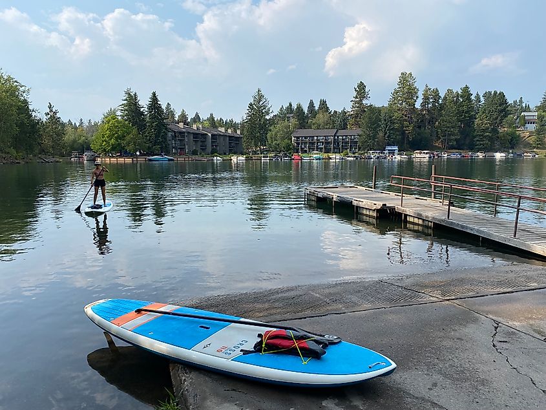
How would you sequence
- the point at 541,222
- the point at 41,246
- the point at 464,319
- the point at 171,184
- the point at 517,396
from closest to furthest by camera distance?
the point at 517,396 < the point at 464,319 < the point at 41,246 < the point at 541,222 < the point at 171,184

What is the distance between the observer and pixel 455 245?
14.0 metres

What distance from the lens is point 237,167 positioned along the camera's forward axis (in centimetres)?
7425

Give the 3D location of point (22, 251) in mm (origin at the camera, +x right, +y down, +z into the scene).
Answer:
(-8014, 1481, 12898)

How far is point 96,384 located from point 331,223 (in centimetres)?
1380

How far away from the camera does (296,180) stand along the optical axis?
43.6m

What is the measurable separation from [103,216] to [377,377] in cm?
1797

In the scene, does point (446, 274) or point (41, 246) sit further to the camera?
point (41, 246)

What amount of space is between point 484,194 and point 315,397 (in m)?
30.8

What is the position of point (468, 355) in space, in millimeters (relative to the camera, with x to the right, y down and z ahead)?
(2485, 1913, 5125)

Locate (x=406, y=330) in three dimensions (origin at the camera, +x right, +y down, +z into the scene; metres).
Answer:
(1.95, 1.83, 5.86)

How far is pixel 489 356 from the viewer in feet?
16.8

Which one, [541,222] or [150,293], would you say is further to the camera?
[541,222]

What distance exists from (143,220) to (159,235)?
3717 mm

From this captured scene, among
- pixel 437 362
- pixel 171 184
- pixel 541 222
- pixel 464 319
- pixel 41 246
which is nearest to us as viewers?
pixel 437 362

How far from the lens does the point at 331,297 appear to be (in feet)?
24.4

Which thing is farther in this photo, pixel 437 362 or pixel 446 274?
pixel 446 274

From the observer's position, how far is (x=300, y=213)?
827 inches

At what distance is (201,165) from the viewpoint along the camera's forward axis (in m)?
77.5

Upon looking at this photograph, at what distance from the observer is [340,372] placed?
433 centimetres

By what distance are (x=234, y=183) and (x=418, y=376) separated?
1398 inches

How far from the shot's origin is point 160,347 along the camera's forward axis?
209 inches

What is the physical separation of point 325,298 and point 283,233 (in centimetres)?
859
